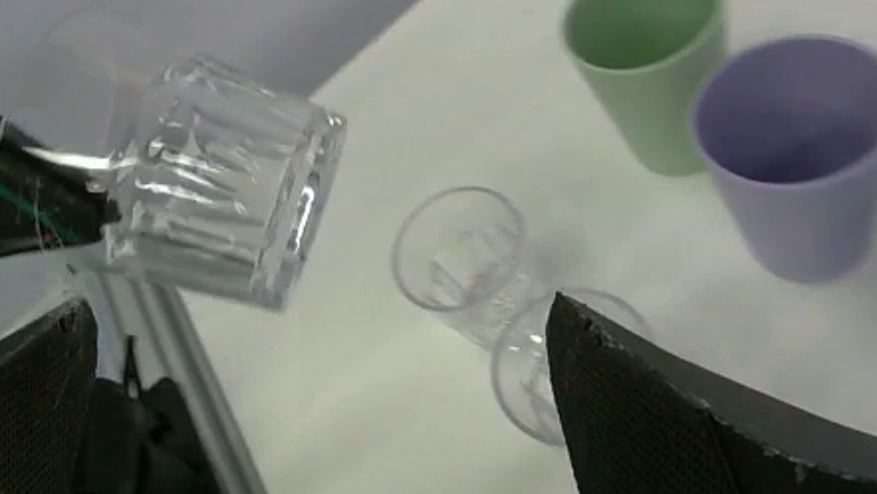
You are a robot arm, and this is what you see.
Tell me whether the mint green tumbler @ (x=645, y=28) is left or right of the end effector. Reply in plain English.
Right, judging by the image.
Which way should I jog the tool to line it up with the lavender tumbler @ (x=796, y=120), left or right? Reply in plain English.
Looks like right.
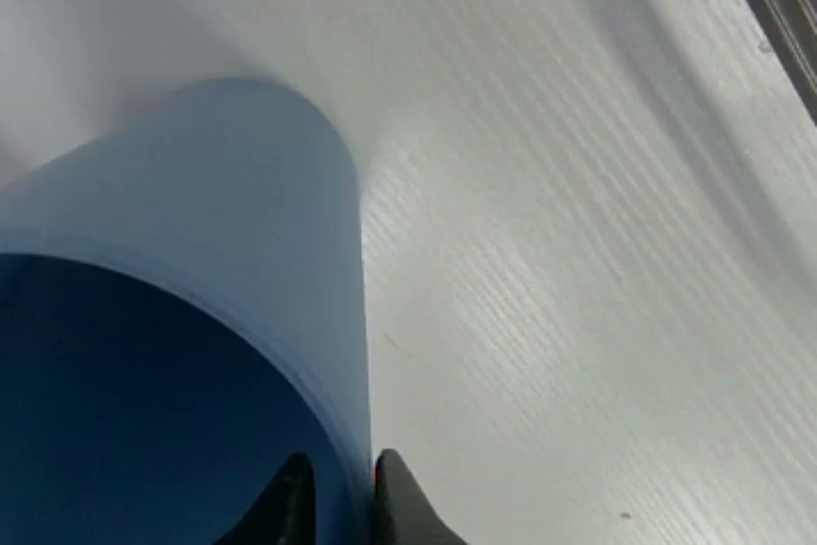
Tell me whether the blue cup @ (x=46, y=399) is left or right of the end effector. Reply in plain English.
Left, judging by the image.
